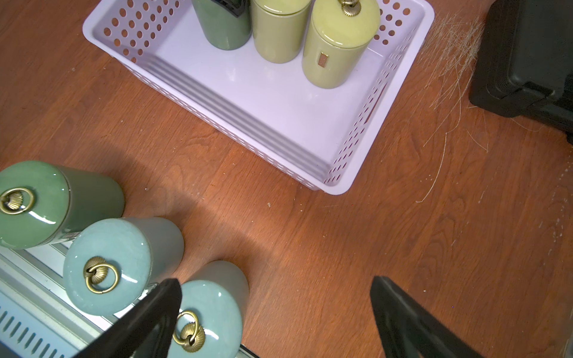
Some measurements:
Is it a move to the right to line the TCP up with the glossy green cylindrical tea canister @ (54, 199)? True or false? false
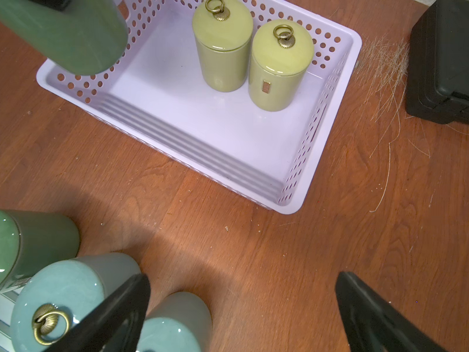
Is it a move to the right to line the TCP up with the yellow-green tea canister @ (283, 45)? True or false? true
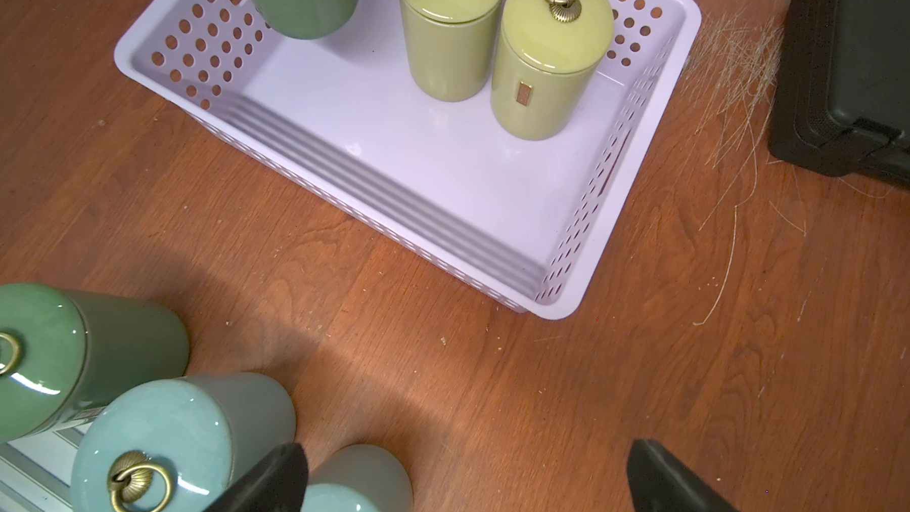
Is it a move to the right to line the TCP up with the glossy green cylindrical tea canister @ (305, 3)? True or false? false
